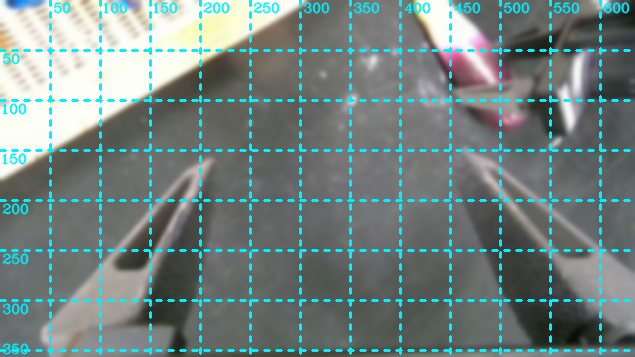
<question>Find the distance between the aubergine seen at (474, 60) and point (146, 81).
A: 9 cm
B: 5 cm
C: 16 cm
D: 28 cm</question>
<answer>D</answer>
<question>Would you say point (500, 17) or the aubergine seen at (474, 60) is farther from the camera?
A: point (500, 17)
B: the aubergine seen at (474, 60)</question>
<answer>A</answer>
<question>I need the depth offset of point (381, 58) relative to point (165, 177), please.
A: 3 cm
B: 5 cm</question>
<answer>B</answer>
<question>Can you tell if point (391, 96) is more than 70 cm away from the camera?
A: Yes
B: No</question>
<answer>B</answer>
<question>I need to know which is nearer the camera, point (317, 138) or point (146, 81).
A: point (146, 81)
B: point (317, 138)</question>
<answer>A</answer>
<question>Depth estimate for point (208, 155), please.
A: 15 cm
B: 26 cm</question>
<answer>B</answer>
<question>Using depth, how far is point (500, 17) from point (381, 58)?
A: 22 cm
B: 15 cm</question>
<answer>B</answer>
